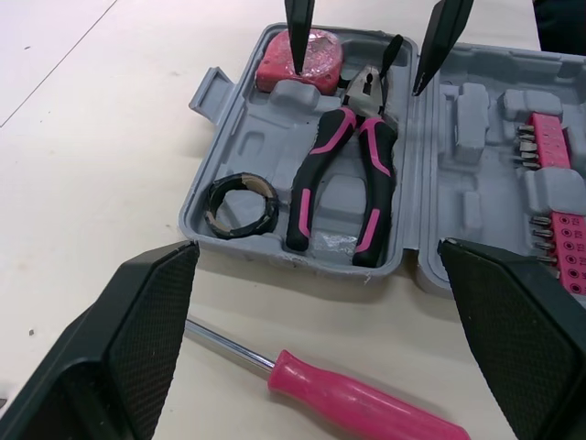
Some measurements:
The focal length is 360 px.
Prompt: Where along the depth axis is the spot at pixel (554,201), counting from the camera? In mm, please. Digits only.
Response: 187

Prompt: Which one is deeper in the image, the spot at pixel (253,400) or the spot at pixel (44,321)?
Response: spot at pixel (44,321)

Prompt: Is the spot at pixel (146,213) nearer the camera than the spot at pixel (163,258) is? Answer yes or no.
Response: No.

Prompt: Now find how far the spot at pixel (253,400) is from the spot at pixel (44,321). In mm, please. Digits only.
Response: 131

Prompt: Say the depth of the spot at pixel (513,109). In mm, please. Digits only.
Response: 225

